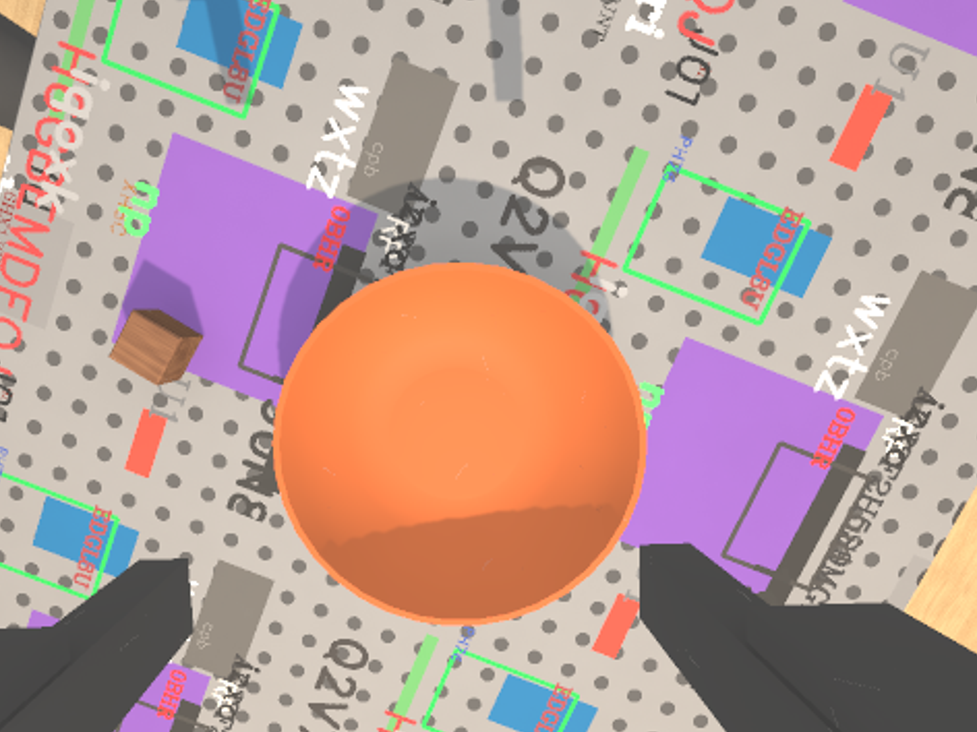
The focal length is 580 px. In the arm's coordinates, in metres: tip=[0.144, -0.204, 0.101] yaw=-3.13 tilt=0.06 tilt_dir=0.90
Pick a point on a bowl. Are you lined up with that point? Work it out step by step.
Bowl: pixel (460, 443)
Going straight down, the gripper lands at: (433, 437)
Gap right in the picture ≈ 0.014 m
Gap up in the picture ≈ -0.003 m
Picture right, in the arm's axes = (cos(yaw), sin(yaw)) = (cos(-3.13), sin(-3.13)) = (-1.000, -0.012)
Picture up, in the arm's axes = (-sin(yaw), cos(yaw)) = (0.012, -1.000)
Move = gap right × picture right + gap up × picture up = 0.014 × (-1.000, -0.012) + (-0.003) × (0.012, -1.000) = (-0.014, 0.003) m
Target = tip + move = (0.144, -0.204) + (-0.014, 0.003) = (0.130, -0.201) m
Distance to move = √((-0.014)² + 0.003²) = 0.014 m
Lined up (within 0.02 m)? 0.014 < 0.02, so yes
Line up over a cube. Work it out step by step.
Cube: pixel (156, 346)
Going straight down, the gripper lands at: (433, 437)
Gap right in the picture ≈ -0.124 m
Gap up in the picture ≈ 0.050 m
Picture right, in the arm's axes = (cos(yaw), sin(yaw)) = (cos(-3.13), sin(-3.13)) = (-1.000, -0.012)
Picture up, in the arm's axes = (-sin(yaw), cos(yaw)) = (0.012, -1.000)
Move = gap right × picture right + gap up × picture up = -0.124 × (-1.000, -0.012) + 0.050 × (0.012, -1.000) = (0.125, -0.049) m
Target = tip + move = (0.144, -0.204) + (0.125, -0.049) = (0.269, -0.253) m
Distance to move = √(0.125² + (-0.049)²) = 0.134 m
Lined up already (within 0.02 m)? 0.134 ≥ 0.02, so no
